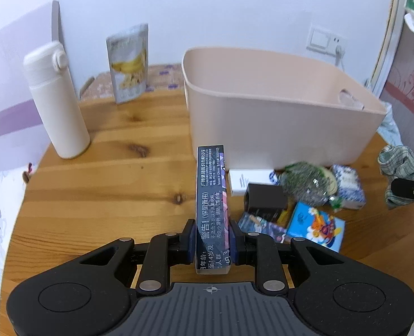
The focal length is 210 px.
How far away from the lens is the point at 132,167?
0.283 metres

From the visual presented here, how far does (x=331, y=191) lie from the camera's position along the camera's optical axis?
0.234 meters

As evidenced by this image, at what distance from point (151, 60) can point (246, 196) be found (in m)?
0.548

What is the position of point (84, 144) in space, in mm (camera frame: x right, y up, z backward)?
(-200, 40, -301)

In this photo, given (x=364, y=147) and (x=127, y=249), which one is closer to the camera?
(x=127, y=249)

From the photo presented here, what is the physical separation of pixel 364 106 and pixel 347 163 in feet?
0.345

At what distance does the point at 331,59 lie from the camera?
608 millimetres

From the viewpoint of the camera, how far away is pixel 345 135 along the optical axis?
229 mm

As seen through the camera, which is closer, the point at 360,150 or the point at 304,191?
the point at 304,191

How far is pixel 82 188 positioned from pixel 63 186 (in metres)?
0.036

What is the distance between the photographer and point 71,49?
478mm

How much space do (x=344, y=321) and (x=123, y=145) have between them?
0.336m

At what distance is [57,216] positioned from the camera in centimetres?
21.8

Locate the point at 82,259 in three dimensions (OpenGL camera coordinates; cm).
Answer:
(-5.3, -3.8, -7.1)

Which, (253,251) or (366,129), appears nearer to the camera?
(253,251)

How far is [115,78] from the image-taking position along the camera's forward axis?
367 millimetres

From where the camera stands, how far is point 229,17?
0.498m
